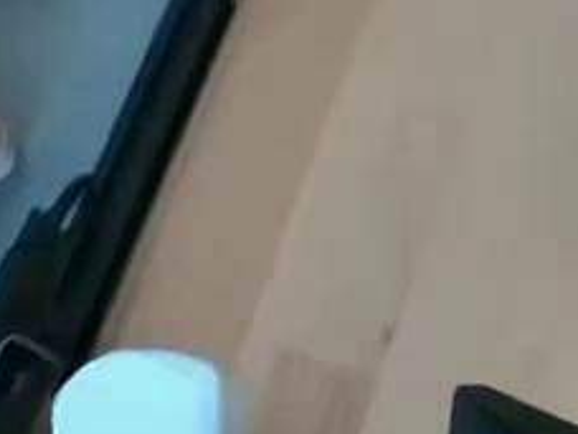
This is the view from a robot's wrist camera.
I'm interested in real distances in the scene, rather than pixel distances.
Query: how far point <452, 376> from point <216, 219>
Tell me briefly.
Result: Looks like 10.1 cm.
Query: Looking at this photo, what's the depth of point <128, 298>? Tell me briefly.
Result: Roughly 29.8 cm from the viewpoint.
Query: Measure point <264, 260> to point <259, 206>, straight line. Tell me briefly.
Result: 2.1 cm or so.
Query: Is distance camera to point <264, 260> smaller than 18 cm? (yes/no)
Result: no
Query: Give me the depth of point <373, 161>. Tell me briefly.
Result: Around 31.0 cm.
Query: How far apart, point to point, are point <373, 161> and point <442, 209>? Tell me briefly.
Result: Roughly 3.1 cm in a straight line.
Query: Estimate depth: point <452, 376>. Tell me briefly.
Result: The depth is 27.8 cm.
Query: What depth would a depth sensor at the camera report for point <216, 219>? Tell me briefly.
Result: Around 30.7 cm.
